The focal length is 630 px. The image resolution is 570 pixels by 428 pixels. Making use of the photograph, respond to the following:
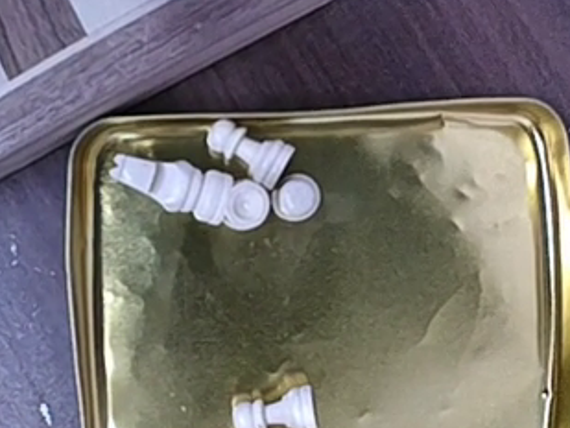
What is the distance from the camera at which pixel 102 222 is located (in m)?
0.208

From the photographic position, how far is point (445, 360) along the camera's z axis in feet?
0.721

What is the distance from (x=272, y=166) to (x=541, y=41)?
0.120 m

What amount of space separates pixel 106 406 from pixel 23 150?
0.309 feet

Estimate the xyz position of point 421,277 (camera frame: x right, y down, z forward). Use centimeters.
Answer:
(4.8, 2.3, 21.9)

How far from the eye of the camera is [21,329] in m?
0.208

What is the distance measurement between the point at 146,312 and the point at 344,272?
6.9 cm

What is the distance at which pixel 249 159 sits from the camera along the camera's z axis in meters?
0.205

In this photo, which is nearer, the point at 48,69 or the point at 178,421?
the point at 48,69

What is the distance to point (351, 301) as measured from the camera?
0.217 metres

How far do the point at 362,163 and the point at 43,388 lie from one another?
0.138 m

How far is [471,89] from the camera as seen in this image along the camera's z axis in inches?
8.78

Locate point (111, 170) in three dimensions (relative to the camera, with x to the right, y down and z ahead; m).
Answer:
(-0.055, -0.013, 0.192)

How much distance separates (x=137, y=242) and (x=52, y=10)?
0.272 ft

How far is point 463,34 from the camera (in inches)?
8.78

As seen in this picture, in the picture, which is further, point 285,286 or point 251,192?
point 285,286

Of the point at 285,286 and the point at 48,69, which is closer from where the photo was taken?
the point at 48,69

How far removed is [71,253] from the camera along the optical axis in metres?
0.198

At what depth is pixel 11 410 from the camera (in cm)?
20.7

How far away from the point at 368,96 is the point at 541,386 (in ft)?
0.420

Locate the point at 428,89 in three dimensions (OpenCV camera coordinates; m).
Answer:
(0.053, -0.044, 0.222)
